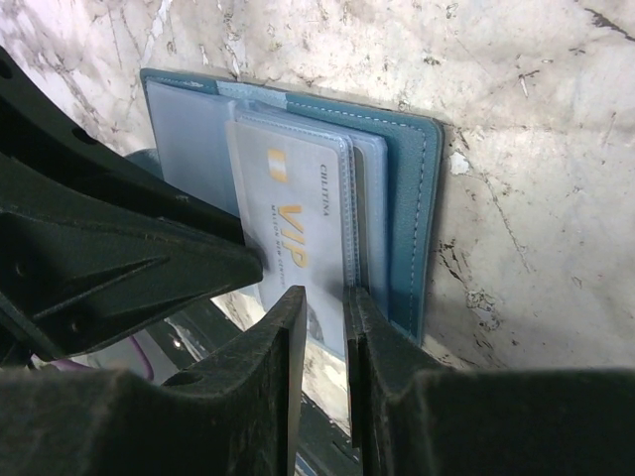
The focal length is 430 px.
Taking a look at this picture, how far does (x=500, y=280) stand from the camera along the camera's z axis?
0.376 ft

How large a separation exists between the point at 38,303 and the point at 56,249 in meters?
0.021

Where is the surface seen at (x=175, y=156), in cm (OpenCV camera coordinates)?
(-6.7, -3.9, 20.8)

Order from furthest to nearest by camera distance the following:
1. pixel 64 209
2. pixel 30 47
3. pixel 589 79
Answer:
1. pixel 30 47
2. pixel 64 209
3. pixel 589 79

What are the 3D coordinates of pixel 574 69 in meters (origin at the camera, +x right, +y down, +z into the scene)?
(0.053, -0.035, 0.084)

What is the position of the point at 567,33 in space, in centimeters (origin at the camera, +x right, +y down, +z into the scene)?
(5.1, -4.2, 8.3)

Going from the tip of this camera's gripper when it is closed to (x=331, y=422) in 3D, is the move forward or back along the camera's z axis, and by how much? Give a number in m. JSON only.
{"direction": "forward", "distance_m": 0.068}

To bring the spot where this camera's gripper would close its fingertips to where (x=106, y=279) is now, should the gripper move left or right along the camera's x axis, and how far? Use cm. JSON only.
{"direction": "left", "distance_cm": 8.0}

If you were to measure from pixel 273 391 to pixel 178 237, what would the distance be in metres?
0.096

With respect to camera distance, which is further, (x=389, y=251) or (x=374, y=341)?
(x=389, y=251)

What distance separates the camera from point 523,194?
10.2 cm

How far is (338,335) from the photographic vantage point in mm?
163

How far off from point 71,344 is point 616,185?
0.182 m

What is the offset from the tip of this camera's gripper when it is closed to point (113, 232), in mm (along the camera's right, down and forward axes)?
(-73, -21, 2)

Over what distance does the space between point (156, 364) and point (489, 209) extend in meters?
0.410

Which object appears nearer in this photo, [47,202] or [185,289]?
[47,202]

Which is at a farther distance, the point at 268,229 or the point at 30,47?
the point at 30,47

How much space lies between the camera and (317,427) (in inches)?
9.06

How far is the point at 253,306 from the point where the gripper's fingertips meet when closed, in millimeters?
96

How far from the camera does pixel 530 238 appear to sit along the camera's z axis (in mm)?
104

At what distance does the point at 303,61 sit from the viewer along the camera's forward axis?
0.468 feet

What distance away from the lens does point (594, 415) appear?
30 mm

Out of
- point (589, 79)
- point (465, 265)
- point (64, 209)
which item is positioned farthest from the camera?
point (64, 209)

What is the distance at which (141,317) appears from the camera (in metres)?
0.172

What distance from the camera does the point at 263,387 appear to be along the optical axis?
0.228 ft

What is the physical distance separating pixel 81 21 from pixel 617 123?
0.304 metres

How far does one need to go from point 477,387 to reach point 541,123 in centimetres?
8.1
